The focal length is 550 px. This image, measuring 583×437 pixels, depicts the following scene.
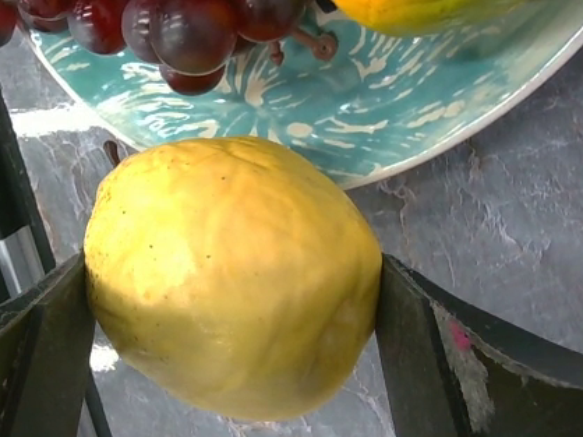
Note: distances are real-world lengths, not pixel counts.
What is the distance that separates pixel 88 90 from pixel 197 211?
0.350 feet

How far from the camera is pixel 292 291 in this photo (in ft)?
0.379

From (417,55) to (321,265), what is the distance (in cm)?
7.3

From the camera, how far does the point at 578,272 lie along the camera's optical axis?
0.591ft

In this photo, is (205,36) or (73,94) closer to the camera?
(205,36)

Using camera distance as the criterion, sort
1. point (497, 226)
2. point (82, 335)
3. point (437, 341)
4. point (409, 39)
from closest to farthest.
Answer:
point (437, 341) < point (82, 335) < point (409, 39) < point (497, 226)

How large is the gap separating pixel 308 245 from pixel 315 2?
85mm

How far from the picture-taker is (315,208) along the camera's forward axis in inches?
4.91

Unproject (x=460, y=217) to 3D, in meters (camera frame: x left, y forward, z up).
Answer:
(-0.056, 0.188, 0.001)

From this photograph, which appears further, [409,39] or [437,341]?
[409,39]

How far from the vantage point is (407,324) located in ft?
0.390

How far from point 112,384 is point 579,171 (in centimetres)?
25.4

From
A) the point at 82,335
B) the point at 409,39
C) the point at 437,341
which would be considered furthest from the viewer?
the point at 409,39

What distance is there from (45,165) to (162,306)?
17.5 cm

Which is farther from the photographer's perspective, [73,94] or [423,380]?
[73,94]

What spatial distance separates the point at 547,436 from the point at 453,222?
5.00 inches

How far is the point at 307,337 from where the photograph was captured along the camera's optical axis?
0.120 meters

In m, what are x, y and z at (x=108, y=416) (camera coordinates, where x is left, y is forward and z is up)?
(0.109, 0.317, -0.117)

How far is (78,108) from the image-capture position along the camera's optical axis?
23.5 centimetres

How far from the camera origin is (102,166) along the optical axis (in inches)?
9.53

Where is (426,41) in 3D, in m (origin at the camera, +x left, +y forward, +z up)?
(-0.037, 0.154, 0.050)

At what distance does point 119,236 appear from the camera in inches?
4.78

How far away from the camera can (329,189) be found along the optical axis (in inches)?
5.29
